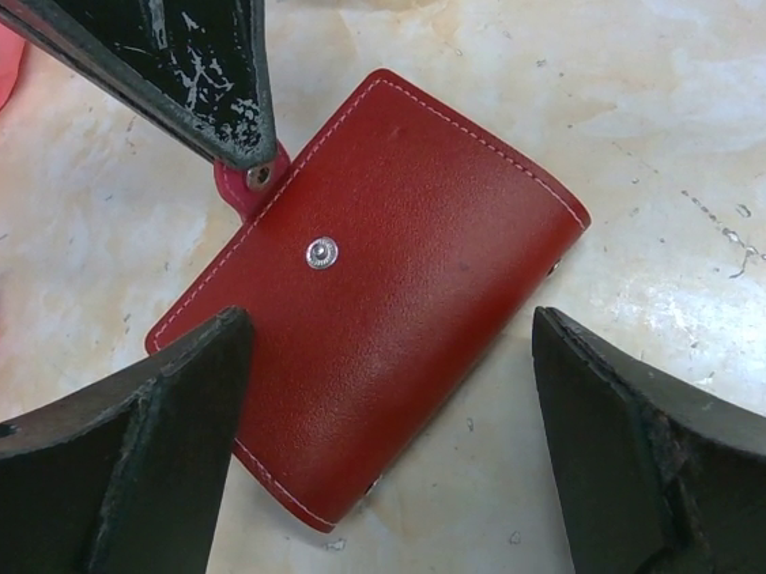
Range to the card holder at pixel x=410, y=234? Measure in meters. A rough figure will do. Number only.
0.15
